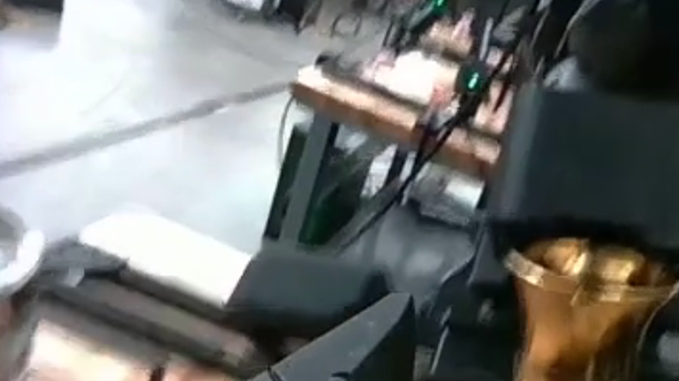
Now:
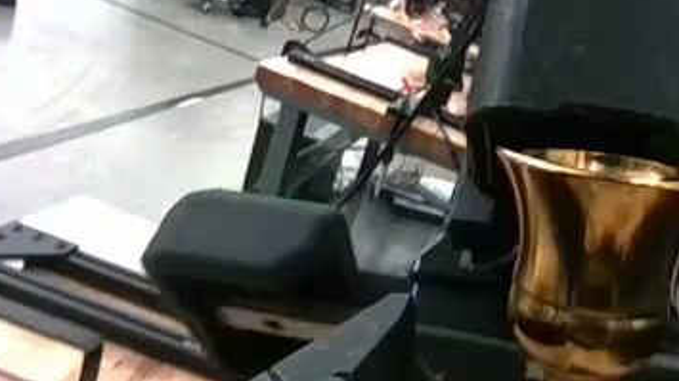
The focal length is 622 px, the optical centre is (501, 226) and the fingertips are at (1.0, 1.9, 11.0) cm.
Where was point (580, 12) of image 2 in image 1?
[573, 144]
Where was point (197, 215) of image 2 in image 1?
[267, 274]
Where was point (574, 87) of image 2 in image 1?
[568, 202]
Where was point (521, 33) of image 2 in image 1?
[528, 163]
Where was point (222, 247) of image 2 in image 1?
[285, 301]
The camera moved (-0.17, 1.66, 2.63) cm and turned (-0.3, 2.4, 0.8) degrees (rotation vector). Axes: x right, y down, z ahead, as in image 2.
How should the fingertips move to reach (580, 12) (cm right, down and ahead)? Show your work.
Match in image 1: (573, 144)
Lens distortion: small
Corrected for the turn = (573, 144) rotated by (0.3, -2.4, -0.8) degrees = (546, 140)
Parallax in y = 140 - 12 = 128 px
Pixels from centre = 140 - 226 = -86 px
Depth = (focal length * move down - pixels from centre * move ahead) / parallax = (622 * 1.66 - (-86) * 2.63) / 128 = (1032.52 - (-226.18)) / 128 = 1258.7 / 128 = 9.8 cm
Right of the camera = (x - centre x) * depth / focal length = (580 - 501) * 9.8 / 622 = 1.2 cm
Down from the camera = (y - centre y) * depth / focal length = (12 - 226) * 9.8 / 622 = -3.4 cm
From the fingertips = (right, down, depth) - fingertips = (1.2, -3.4, 9.8) - (1.0, 1.9, 11.0) = (0.2, -5.3, -1.2) cm
Between the fingers? no
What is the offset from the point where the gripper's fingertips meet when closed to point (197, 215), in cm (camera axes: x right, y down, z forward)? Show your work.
Match in image 1: (267, 274)
Lens distortion: small
Corrected for the turn = (267, 274) rotated by (0.3, -2.4, -0.8) degrees = (238, 275)
Parallax in y = 275 - 215 = 60 px
Pixels from centre = 275 - 226 = 49 px
Depth = (focal length * move down - pixels from centre * move ahead) / parallax = (622 * 1.66 - 49 * 2.63) / 60 = (1032.52 - 128.87) / 60 = 903.65 / 60 = 15.1 cm
Right of the camera = (x - centre x) * depth / focal length = (197 - 501) * 15.1 / 622 = -7.4 cm
Down from the camera = (y - centre y) * depth / focal length = (215 - 226) * 15.1 / 622 = -0.3 cm
From the fingertips = (right, down, depth) - fingertips = (-7.4, -0.3, 15.1) - (1.0, 1.9, 11.0) = (-8.4, -2.2, 4.1) cm
Between the fingers? no
